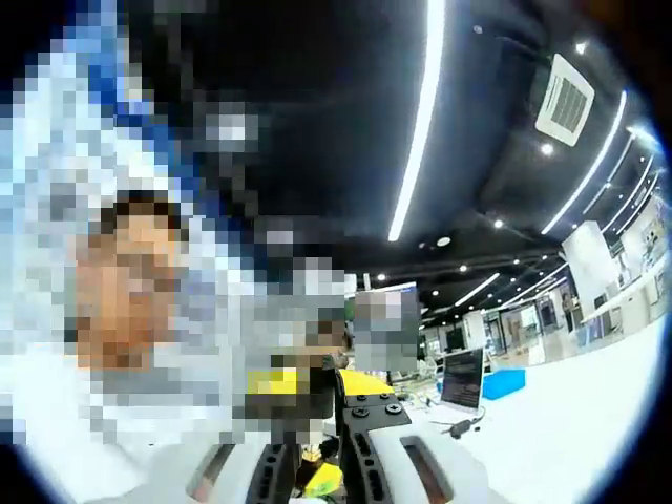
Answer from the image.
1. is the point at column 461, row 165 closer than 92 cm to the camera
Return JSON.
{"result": false}
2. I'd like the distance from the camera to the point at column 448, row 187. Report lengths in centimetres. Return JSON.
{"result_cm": 236.1}
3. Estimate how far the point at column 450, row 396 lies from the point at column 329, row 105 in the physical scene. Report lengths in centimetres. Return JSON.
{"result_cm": 213.5}
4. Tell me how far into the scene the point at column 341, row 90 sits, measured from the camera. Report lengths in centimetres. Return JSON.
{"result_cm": 141.8}
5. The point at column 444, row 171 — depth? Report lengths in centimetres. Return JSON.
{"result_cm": 216.2}
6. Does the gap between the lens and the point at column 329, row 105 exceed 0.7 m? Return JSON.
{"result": true}
